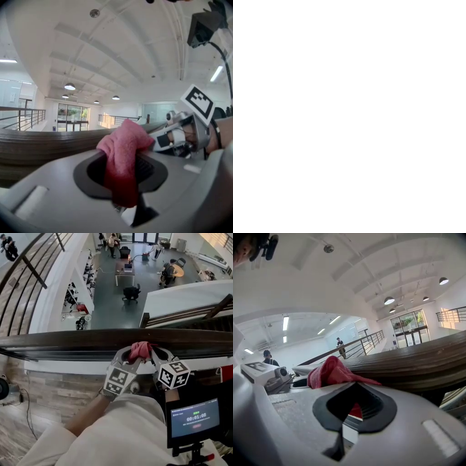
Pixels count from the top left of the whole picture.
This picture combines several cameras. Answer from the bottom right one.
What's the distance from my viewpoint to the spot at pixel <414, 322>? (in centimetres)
Somewhere near 463.6 centimetres.
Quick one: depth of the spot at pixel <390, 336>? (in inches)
Maybe 245.8 inches.
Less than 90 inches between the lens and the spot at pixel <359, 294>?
no
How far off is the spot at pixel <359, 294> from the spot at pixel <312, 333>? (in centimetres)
The distance is about 547.8 centimetres.
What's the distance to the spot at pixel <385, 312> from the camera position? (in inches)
224.2 inches.
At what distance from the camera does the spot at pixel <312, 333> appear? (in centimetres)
Estimated at 643.9 centimetres.
